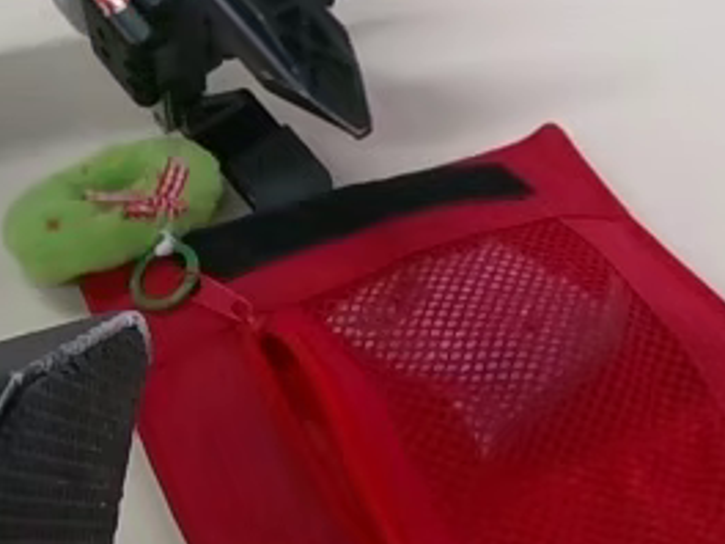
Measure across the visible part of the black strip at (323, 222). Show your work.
Actual size: about 10.8 cm
Endpoints: (198, 257), (508, 172)
Apparent size = sqrt((508 - 198)^2 + (257 - 172)^2) = 321 px
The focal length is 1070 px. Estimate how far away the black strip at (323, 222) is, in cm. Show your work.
Depth = focal length * actual size / apparent size = 1070 * 10.8 / 321 = 36.0 cm
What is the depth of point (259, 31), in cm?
30.4
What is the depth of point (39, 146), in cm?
37.5
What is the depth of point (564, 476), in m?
0.273
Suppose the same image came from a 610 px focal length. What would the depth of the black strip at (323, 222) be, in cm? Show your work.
Depth = focal length * actual size / apparent size = 610 * 10.8 / 321 = 20.5 cm
